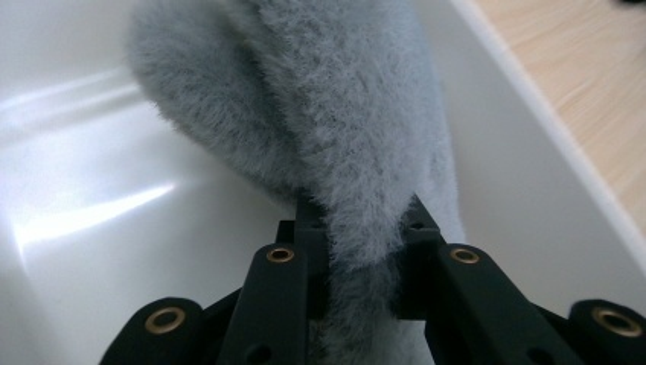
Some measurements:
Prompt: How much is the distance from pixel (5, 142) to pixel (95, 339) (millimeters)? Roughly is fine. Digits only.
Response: 98

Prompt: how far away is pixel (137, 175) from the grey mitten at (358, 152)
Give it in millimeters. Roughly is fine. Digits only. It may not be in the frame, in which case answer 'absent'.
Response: 128

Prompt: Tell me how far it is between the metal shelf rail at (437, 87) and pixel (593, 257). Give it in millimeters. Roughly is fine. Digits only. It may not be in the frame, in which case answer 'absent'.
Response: absent

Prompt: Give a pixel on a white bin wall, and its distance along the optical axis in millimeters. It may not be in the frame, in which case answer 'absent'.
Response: (517, 175), 243 millimeters

